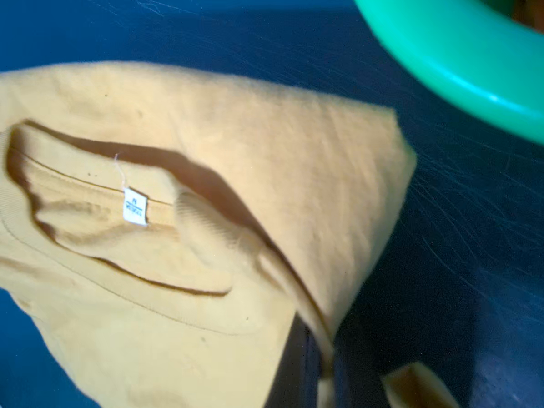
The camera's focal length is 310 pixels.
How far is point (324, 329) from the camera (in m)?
0.09
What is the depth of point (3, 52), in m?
0.36
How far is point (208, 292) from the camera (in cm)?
15.5
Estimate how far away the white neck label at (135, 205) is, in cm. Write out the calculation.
Real size ≈ 1.9 cm
Edge pixels: (135, 190), (135, 224)
Apparent size = 224 − 190 = 34 px
Depth = focal length × real size / apparent size = 310 × 1.9 / 34 = 17.3 cm
